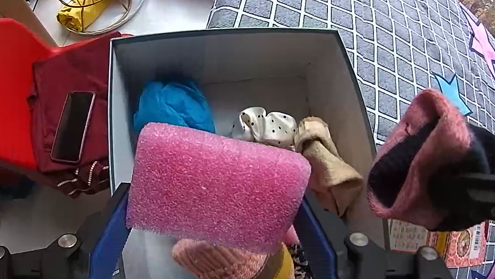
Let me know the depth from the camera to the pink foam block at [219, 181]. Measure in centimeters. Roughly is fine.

10 cm

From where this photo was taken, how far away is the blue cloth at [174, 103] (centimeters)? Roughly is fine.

23 cm

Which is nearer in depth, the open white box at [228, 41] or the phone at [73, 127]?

the open white box

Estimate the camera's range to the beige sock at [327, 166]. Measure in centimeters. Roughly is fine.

20 cm

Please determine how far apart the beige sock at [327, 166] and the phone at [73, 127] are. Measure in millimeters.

497 mm

